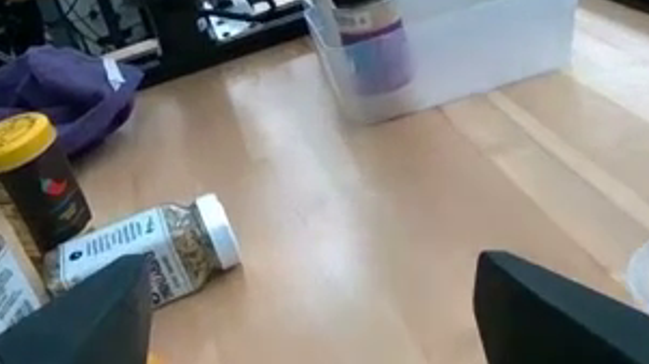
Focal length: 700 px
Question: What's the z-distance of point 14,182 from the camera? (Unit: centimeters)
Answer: 39.0

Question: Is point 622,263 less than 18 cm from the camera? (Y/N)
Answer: N.

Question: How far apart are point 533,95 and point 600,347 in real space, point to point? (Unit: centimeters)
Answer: 46.2

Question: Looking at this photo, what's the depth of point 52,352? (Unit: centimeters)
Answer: 7.0

